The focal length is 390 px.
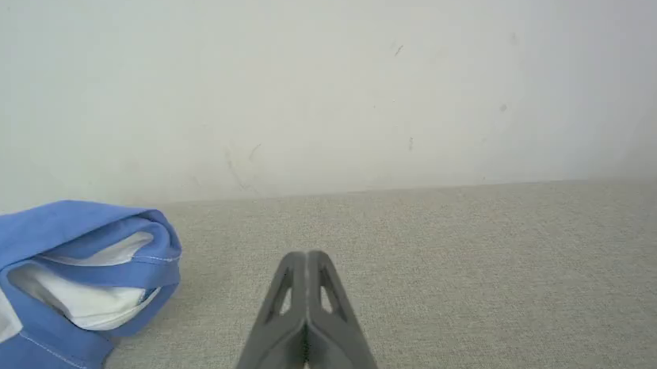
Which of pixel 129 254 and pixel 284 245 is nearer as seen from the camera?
pixel 129 254

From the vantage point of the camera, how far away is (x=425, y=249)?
0.331 metres

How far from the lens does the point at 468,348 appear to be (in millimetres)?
241

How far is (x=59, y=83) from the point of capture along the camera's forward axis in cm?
50.3

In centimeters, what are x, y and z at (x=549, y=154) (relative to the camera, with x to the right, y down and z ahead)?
(33.5, -4.6, 60.0)

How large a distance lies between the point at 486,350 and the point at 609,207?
9.84 inches

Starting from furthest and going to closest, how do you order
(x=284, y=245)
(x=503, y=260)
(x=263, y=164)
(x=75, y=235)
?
(x=263, y=164), (x=284, y=245), (x=503, y=260), (x=75, y=235)

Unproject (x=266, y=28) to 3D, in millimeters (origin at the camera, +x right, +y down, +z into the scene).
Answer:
(-76, -191, 485)

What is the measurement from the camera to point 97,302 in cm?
22.7

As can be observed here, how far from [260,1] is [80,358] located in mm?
409

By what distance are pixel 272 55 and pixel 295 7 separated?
0.063 m

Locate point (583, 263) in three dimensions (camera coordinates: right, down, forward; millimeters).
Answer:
(203, 63, 308)

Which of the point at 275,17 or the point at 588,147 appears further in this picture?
the point at 588,147

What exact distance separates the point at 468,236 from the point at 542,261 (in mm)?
61

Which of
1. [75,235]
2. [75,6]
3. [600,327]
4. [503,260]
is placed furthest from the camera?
[75,6]

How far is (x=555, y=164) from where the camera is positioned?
610 millimetres

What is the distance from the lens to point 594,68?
1.748 ft

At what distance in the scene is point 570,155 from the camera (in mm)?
604

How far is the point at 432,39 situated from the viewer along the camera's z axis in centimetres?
50.2

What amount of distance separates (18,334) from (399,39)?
47.5cm

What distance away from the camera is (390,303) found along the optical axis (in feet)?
0.906

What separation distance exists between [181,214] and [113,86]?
8.77 inches
